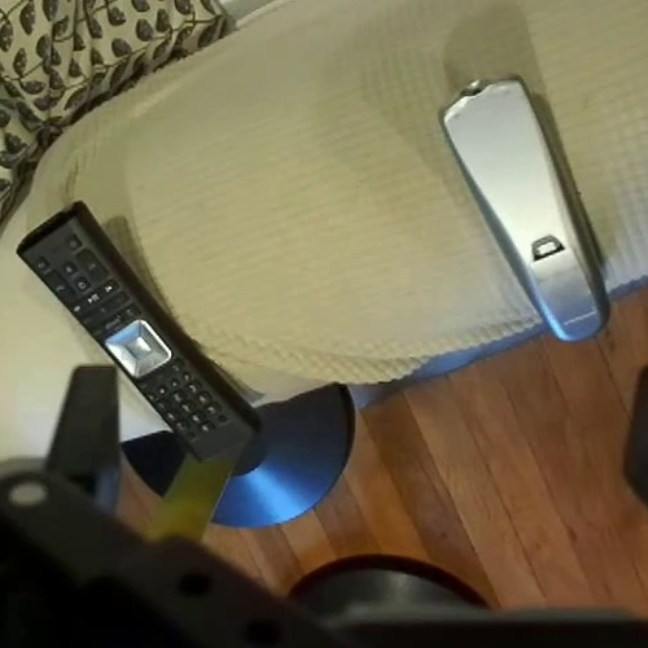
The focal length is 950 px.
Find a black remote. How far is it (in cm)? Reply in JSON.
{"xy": [65, 250], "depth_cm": 56.6}
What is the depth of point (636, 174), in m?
0.509
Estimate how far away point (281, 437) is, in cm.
128.8
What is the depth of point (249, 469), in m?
1.318
